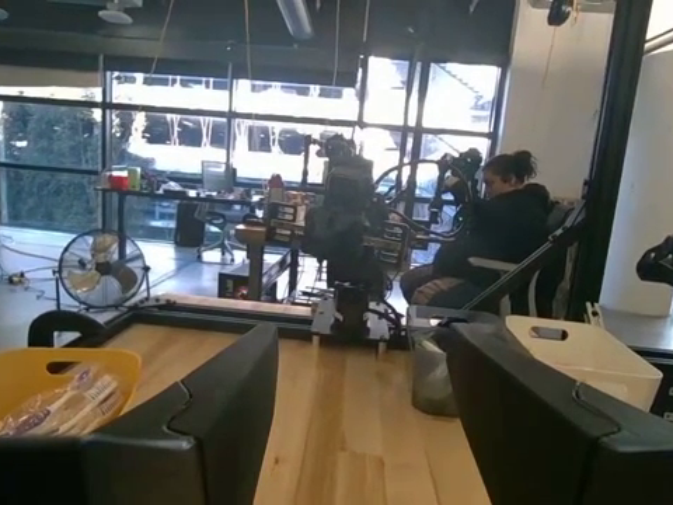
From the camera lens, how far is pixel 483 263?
2128 millimetres

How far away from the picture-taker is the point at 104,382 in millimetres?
409

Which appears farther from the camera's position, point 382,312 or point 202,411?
point 382,312

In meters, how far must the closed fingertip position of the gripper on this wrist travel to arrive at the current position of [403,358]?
0.621

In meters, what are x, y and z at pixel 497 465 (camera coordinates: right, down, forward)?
(0.029, 0.039, 0.082)

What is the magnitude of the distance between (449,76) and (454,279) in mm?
2711

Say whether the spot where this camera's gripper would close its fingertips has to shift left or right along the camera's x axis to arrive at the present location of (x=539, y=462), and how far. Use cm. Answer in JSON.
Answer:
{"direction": "right", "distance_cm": 2.3}

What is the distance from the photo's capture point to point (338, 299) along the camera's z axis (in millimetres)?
750

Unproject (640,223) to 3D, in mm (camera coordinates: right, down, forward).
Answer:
(2606, -247, 3906)

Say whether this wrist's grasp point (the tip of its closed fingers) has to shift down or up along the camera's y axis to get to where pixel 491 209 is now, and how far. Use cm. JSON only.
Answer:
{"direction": "up", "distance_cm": 22.6}

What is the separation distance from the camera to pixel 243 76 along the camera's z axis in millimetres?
4358

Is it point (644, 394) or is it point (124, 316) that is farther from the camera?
point (124, 316)

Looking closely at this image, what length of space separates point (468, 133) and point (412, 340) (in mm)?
3986

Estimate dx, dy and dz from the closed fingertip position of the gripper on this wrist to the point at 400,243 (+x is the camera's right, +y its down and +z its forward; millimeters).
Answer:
(74, -32, 479)

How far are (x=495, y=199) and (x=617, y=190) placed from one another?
1.575 meters

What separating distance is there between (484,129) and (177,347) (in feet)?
13.737

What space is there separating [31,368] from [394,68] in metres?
4.365

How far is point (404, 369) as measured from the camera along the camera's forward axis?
0.664 m

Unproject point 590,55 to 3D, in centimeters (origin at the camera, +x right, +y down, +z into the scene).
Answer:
(227.9, -176.5, 407.9)

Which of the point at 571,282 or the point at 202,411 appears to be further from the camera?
the point at 571,282

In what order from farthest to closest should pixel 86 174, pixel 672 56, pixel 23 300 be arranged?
pixel 86 174, pixel 672 56, pixel 23 300

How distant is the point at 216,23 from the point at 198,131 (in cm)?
103.5

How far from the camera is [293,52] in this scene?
4.331 metres

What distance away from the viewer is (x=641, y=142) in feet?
12.731

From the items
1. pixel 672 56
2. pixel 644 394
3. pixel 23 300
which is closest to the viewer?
pixel 644 394

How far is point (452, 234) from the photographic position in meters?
2.281

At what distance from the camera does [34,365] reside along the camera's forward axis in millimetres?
401
